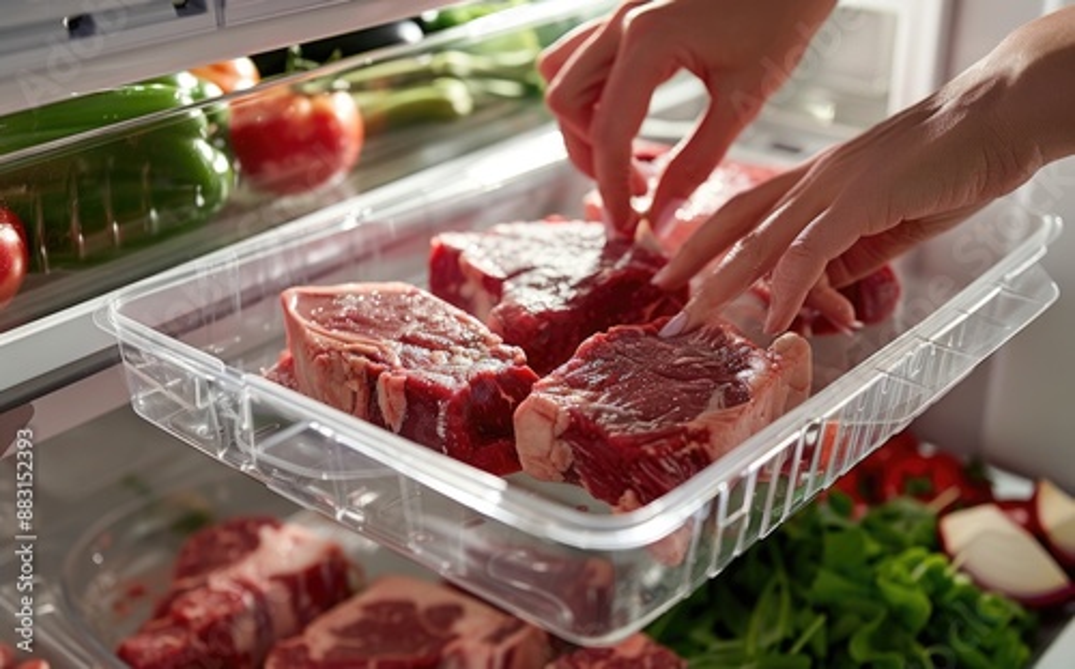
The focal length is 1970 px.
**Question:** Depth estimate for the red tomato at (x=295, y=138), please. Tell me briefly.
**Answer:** 103.6 cm, roughly.

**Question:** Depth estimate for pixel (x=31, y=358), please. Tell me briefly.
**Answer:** 88.3 cm, roughly.

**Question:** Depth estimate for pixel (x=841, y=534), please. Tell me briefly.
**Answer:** 118.3 cm, roughly.

